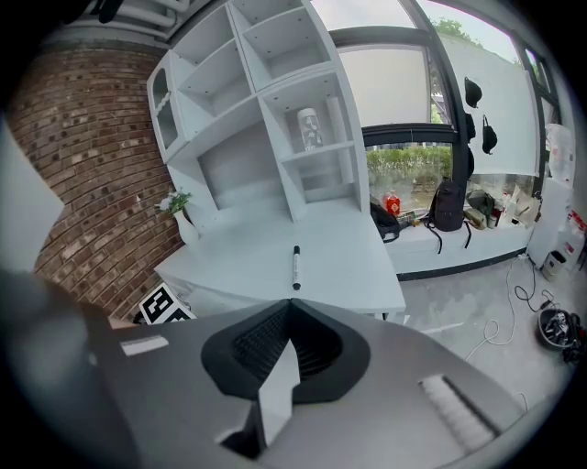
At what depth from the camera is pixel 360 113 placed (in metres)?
0.73

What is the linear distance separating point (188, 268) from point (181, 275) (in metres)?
0.04

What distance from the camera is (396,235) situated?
2.785 ft

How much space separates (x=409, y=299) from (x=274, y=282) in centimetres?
115.8

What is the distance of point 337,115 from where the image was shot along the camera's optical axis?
1.781 ft

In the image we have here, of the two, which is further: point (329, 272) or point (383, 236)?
point (383, 236)

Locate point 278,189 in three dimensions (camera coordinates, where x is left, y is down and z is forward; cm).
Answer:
(8.9, -27.1, 84.8)

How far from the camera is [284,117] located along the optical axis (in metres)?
0.54

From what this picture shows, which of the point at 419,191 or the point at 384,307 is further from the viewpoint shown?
the point at 419,191

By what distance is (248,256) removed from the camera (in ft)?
1.42

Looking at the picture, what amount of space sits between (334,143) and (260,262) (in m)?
0.69

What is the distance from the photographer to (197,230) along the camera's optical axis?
821 mm

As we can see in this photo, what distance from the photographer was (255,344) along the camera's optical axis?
0.07m

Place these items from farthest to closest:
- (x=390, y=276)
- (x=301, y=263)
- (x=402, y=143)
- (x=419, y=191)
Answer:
(x=419, y=191)
(x=402, y=143)
(x=301, y=263)
(x=390, y=276)

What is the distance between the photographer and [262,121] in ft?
2.13

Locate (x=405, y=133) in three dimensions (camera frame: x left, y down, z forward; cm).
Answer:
(-77.7, -67.9, 66.6)

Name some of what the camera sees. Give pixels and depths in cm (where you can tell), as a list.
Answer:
- glass [309,129]
- black-and-white marker [295,267]: 31.1 cm

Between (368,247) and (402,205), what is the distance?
109.7 cm
